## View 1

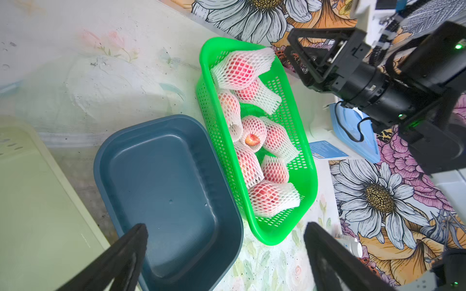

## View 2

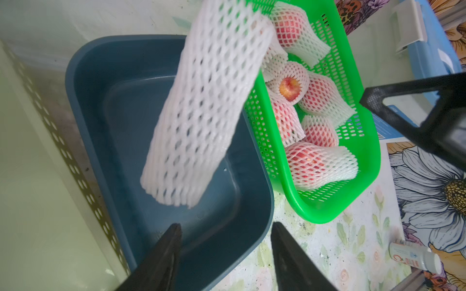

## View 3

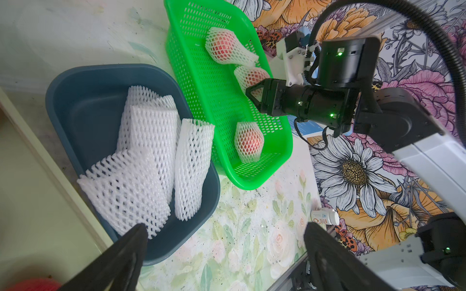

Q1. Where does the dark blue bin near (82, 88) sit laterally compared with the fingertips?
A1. left 192 mm

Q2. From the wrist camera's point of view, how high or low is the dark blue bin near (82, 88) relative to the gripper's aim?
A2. up 49 mm

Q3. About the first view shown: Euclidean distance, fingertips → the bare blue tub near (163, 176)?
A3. around 220 mm

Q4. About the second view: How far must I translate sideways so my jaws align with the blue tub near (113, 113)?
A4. left 139 mm

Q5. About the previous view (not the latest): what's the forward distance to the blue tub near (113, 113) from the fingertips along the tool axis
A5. around 129 mm

